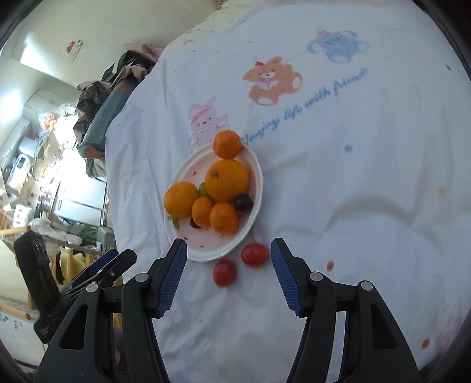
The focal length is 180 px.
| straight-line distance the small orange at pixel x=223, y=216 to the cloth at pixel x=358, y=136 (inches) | 7.9 |
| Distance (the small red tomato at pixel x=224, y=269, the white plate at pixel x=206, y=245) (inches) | 2.2 |
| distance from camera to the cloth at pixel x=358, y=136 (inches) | 6.7 |
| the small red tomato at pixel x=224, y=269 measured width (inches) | 1.2 |
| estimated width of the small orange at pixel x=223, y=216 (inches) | 1.5 |
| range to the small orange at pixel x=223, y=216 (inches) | 9.1 |
